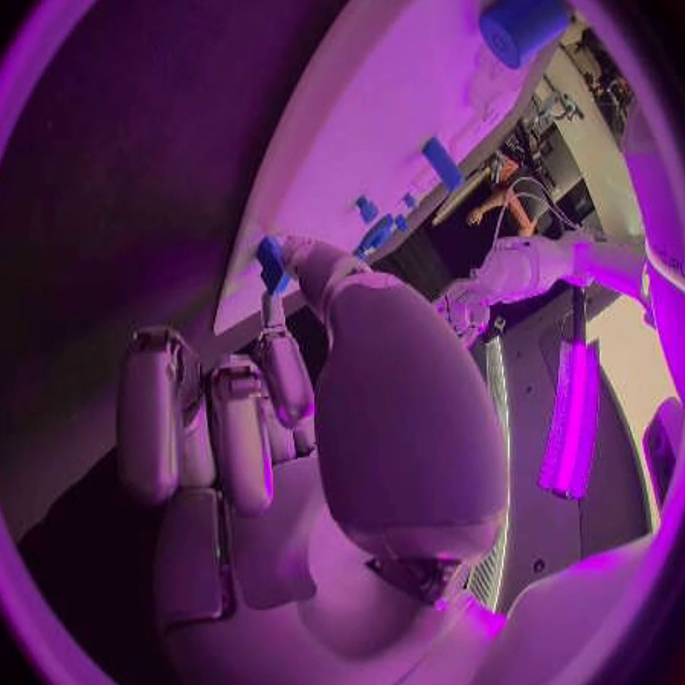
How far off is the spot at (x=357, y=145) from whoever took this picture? About 3.1 inches.
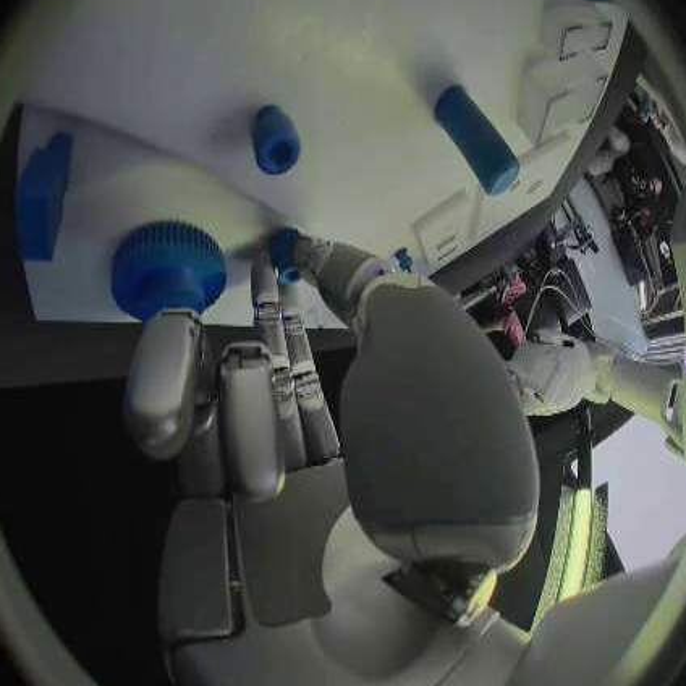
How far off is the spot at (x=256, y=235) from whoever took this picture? About 4.3 inches.
